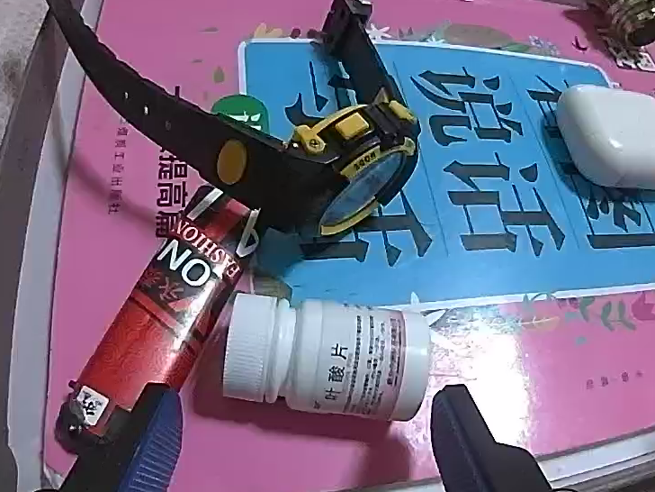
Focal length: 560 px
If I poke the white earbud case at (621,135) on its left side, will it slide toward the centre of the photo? No
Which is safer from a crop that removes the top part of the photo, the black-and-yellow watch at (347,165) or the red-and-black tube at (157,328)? The red-and-black tube
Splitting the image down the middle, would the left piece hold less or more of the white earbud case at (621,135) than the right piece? Less
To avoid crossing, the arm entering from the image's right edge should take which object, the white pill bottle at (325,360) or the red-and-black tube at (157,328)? The white pill bottle
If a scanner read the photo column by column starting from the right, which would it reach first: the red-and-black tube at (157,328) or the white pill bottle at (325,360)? The white pill bottle
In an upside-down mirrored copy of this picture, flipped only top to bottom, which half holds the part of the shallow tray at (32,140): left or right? Left
